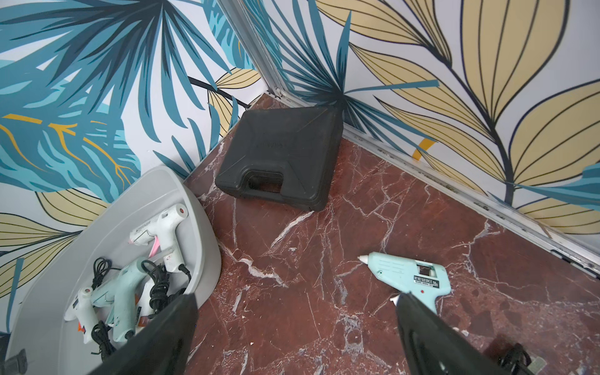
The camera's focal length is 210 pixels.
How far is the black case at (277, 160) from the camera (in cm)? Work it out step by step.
Actual span ~ 18.1 cm
Edges: (270, 200), (287, 108)
Span in the image = sqrt((287 - 270)**2 + (200 - 108)**2) = 94 px
Depth = focal length * actual span / span in the image = 210 * 18.1 / 94 = 40.4 cm
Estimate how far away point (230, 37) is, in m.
0.507
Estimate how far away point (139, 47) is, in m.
0.415
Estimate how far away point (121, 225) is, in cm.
52.8
